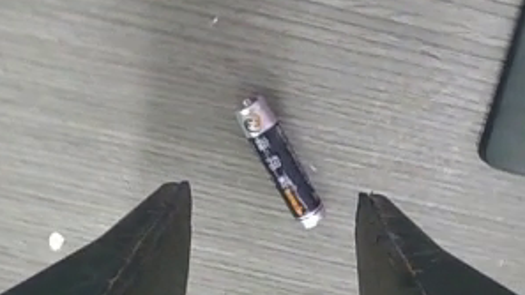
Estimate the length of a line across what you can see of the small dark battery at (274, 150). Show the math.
True span ≈ 4.3 cm
Endpoints: (246, 101), (317, 224)
Apparent span = √((317 - 246)² + (224 - 101)²) = 142 px
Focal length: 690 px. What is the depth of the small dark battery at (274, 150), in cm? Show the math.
Distance from the camera = focal length × true span / apparent span = 690 × 4.3 / 142 = 20.9 cm
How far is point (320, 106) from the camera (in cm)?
20.6
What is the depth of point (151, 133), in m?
0.20
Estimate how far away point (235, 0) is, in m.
0.20
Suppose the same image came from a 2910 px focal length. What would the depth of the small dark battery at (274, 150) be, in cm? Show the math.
Distance from the camera = focal length × true span / apparent span = 2910 × 4.3 / 142 = 88.1 cm
